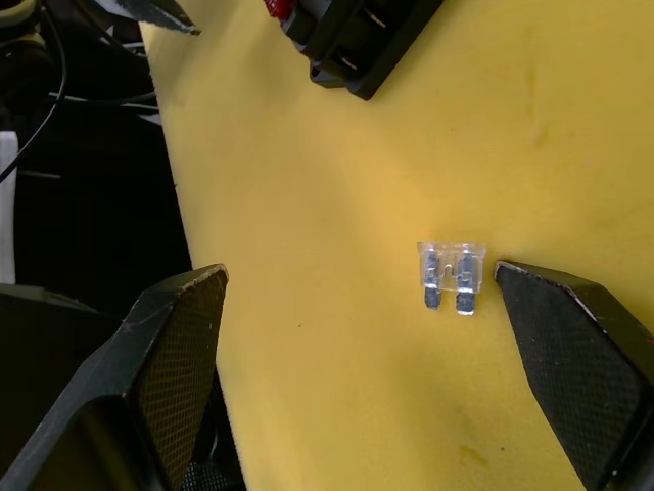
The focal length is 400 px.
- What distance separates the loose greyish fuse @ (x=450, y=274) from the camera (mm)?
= 104
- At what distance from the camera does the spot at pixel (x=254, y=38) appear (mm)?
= 199
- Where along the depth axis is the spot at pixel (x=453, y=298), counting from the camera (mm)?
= 107
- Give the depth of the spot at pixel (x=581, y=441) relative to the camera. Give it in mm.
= 68
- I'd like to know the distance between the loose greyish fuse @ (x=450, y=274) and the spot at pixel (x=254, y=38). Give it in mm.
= 161
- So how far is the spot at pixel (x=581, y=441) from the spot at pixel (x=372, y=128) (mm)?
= 103
